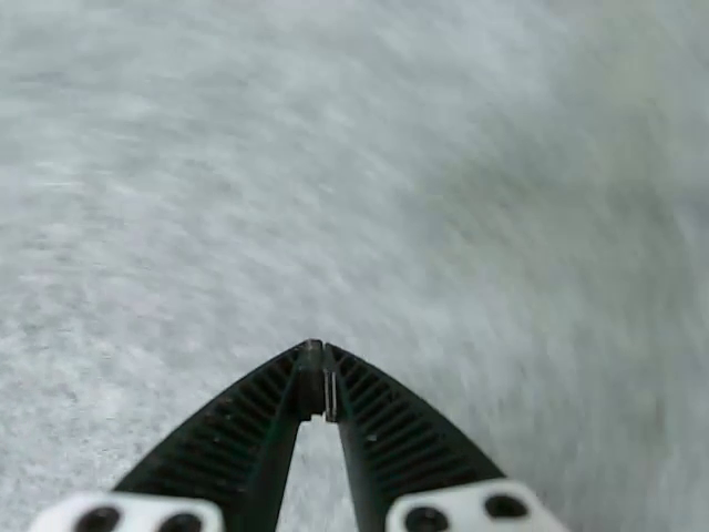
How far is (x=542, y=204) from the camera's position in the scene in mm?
191

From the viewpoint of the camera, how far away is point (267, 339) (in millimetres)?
201

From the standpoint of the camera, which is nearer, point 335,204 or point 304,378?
point 304,378

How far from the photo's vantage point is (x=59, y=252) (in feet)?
0.643

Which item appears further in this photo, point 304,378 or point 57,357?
point 57,357

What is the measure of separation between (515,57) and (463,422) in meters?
0.142

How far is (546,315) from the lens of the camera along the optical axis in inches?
7.82

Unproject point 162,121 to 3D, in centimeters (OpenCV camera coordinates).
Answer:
(-6.6, -5.2, 18.7)

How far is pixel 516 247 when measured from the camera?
0.637 feet

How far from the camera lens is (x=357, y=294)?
7.78 inches

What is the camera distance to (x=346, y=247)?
7.66 inches

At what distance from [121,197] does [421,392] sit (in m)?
0.140

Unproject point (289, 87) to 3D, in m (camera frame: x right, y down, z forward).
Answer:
(-0.019, -0.064, 0.184)

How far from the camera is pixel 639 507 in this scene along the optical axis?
0.213 metres

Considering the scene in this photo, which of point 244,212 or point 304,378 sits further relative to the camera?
point 244,212

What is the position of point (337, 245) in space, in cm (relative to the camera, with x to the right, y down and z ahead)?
(-0.2, -0.6, 19.4)

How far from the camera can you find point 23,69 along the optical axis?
184mm

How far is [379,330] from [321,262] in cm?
3.6

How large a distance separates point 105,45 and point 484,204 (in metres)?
0.150

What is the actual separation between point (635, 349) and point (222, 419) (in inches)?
6.83

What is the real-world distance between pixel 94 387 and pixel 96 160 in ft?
0.298
